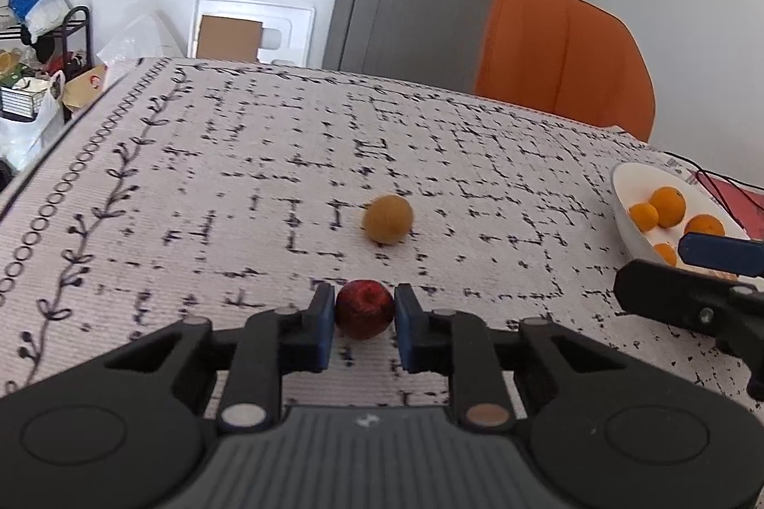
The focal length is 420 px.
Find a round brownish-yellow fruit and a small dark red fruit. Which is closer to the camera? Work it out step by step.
Round brownish-yellow fruit: pixel (388, 219), depth ≈ 21.3 cm
Small dark red fruit: pixel (364, 310), depth ≈ 13.7 cm
Compare the depths: 13.7 < 21.3
Closer: small dark red fruit
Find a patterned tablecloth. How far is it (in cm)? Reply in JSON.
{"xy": [203, 180], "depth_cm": 23.3}
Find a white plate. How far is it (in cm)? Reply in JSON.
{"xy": [630, 222], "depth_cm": 24.0}
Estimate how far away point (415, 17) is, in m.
1.528
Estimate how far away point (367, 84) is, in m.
0.403
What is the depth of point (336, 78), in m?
0.401
